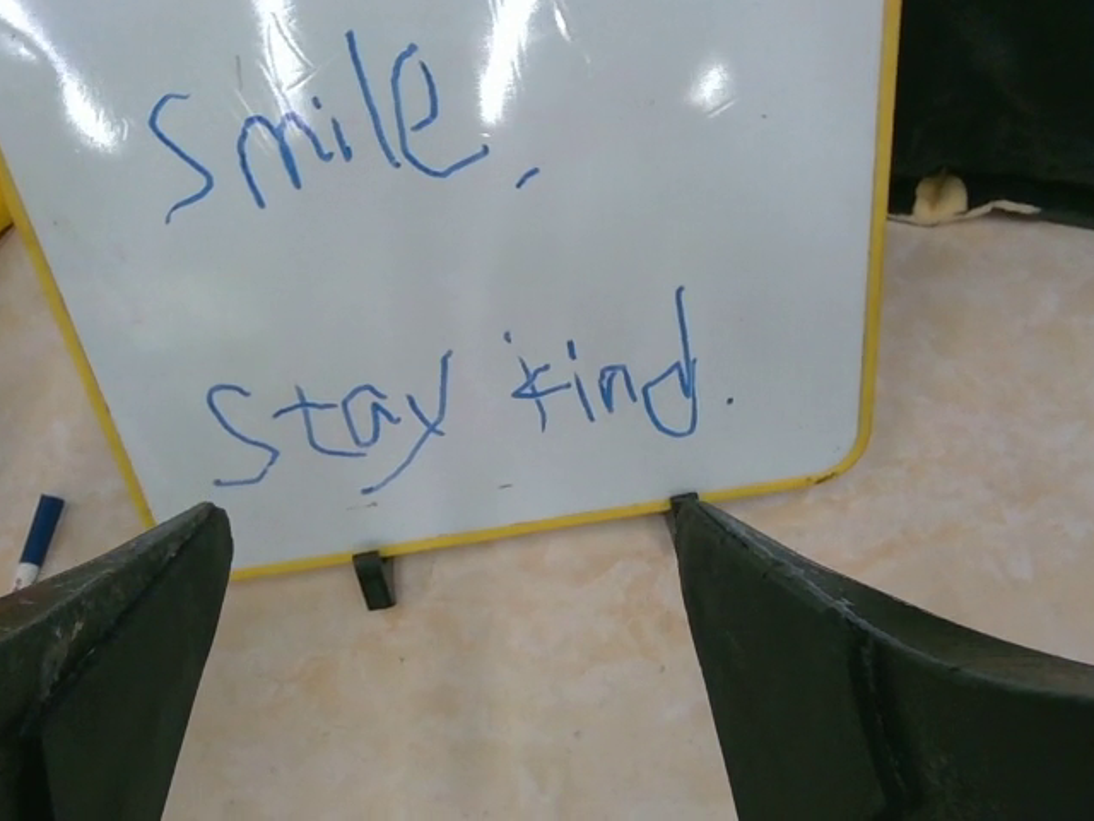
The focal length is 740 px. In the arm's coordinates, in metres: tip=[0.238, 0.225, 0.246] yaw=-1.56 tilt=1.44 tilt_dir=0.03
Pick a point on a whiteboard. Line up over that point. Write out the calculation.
Whiteboard: at (775, 206)
Where the gripper would land: (515, 725)
Gap right in the image ≈ 0.120 m
Gap up in the image ≈ 0.171 m
Image right, in the arm's axes = (cos(yaw), sin(yaw)) = (cos(-1.56), sin(-1.56)) = (0.011, -1.000)
Image up, in the arm's axes = (-sin(yaw), cos(yaw)) = (1.000, 0.011)
Move = gap right × image right + gap up × image up = 0.120 × (0.011, -1.000) + 0.171 × (1.000, 0.011) = (0.172, -0.118) m
Goal = tip + move = (0.238, 0.225) + (0.172, -0.118) = (0.410, 0.107) m
Distance to move = √(0.172² + (-0.118)²) = 0.209 m
Lined up before moving (within 0.02 m)? 0.209 ≥ 0.02, so no
